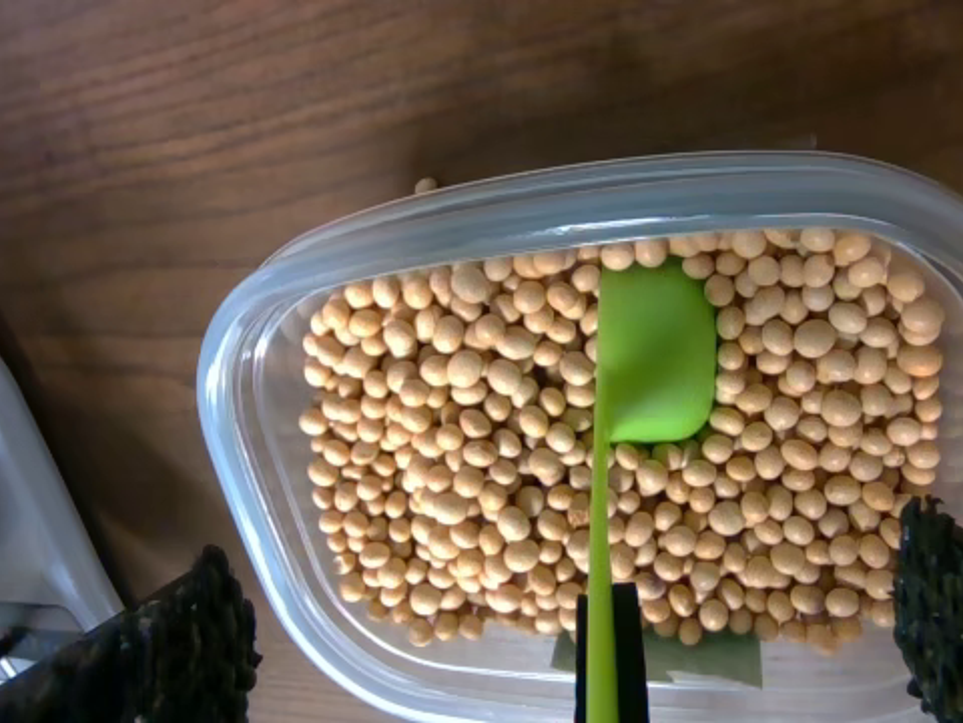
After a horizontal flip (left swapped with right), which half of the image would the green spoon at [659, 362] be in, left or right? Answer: left
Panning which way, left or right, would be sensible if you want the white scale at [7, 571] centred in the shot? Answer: left
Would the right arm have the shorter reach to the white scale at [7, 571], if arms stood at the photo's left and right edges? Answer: no
